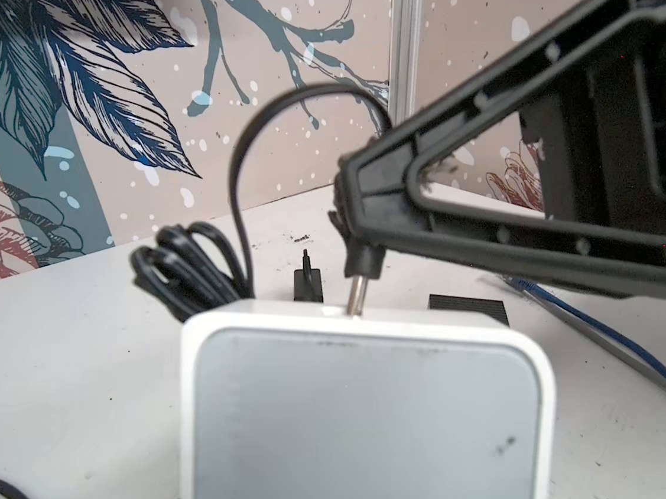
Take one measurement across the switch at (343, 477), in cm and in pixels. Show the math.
True size ≈ 6.8 cm
Opposite edges: (180, 477), (549, 479)
Size in the image = sqrt((549 - 180)^2 + (479 - 477)^2) = 369 px
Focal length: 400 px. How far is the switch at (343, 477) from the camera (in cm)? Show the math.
Depth = focal length * true size / size in the image = 400 * 6.8 / 369 = 7.4 cm
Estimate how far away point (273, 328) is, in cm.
7.3
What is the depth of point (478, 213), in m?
0.08
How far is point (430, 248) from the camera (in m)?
0.08
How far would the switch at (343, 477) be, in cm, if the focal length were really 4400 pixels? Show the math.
Depth = focal length * true size / size in the image = 4400 * 6.8 / 369 = 81.1 cm
